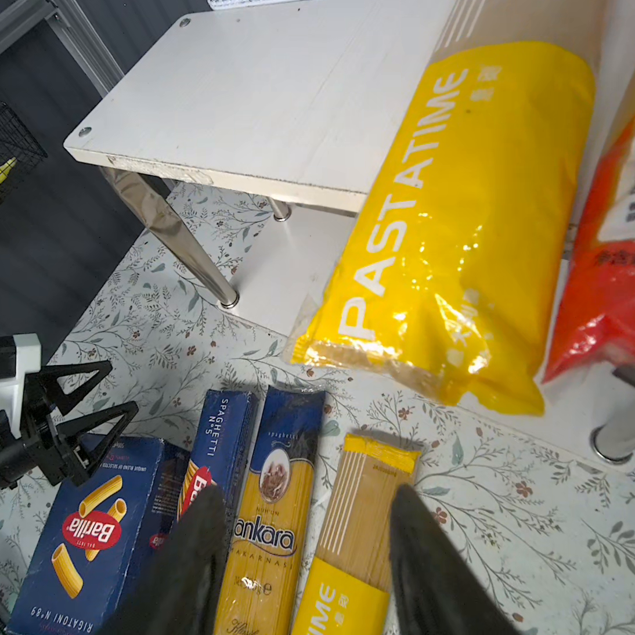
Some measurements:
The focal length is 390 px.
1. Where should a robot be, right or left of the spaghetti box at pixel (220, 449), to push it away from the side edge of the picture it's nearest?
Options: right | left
left
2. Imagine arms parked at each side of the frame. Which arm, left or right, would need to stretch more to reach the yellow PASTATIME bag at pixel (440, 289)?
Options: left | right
left
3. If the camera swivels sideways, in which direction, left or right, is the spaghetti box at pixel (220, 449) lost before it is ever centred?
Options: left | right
right
